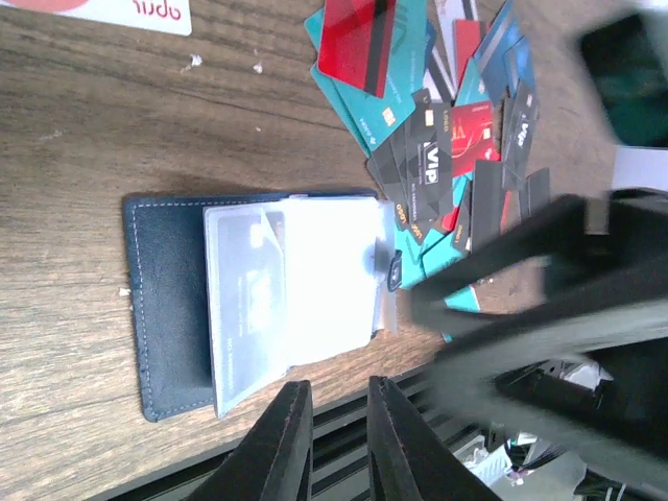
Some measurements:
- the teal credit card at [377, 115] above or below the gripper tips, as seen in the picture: Above
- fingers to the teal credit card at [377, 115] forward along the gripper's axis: 0.207 m
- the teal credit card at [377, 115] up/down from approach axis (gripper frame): Up by 0.042 m
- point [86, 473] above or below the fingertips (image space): Below
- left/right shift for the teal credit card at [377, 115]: Right by 0.025 m
